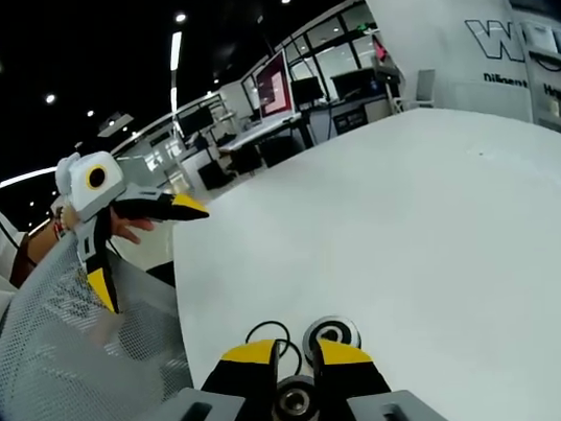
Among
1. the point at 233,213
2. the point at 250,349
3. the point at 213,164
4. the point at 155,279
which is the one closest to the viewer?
the point at 250,349

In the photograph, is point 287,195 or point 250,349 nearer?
point 250,349

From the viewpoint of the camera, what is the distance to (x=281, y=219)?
1.147 feet

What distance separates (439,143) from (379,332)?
0.480 m

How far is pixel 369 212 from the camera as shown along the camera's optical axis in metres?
0.280

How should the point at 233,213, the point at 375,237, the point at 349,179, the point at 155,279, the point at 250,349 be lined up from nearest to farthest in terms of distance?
the point at 250,349 → the point at 375,237 → the point at 155,279 → the point at 349,179 → the point at 233,213

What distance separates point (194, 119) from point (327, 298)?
12.510 ft

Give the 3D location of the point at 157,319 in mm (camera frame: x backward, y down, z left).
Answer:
(-230, 136, 164)

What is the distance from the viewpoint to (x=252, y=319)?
0.198m

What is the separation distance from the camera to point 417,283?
0.526ft

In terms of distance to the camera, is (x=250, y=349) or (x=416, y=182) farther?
(x=416, y=182)

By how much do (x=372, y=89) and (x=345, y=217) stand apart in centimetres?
247.0

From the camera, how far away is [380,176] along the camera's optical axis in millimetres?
359

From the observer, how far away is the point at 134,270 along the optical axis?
27.0 centimetres

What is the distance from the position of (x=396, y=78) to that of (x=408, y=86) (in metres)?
0.154

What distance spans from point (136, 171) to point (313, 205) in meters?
5.637

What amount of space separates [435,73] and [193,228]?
2238 millimetres

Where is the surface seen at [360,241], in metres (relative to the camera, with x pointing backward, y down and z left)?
(-0.237, 0.035, -0.091)

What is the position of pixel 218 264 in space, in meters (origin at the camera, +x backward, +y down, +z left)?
(-0.306, 0.077, 0.090)

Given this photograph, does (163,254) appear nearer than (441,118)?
No

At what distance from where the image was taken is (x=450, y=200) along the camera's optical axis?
23.3 centimetres

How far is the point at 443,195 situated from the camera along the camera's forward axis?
0.812 feet

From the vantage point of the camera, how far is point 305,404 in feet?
0.313
